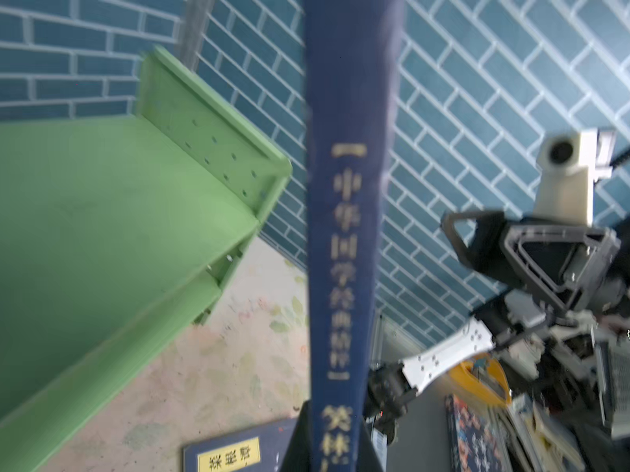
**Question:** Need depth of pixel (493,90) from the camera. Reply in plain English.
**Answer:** Somewhere near 52.4 centimetres.

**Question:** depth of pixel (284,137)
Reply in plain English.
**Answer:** 69.4 centimetres.

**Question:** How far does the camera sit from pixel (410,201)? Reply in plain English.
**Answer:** Estimated at 66.3 centimetres.

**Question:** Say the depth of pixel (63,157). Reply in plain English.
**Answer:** It's about 25.7 centimetres away.

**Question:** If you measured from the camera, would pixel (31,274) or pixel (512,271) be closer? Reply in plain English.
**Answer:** Going with pixel (31,274).

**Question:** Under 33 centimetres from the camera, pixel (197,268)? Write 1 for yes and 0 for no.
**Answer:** 1

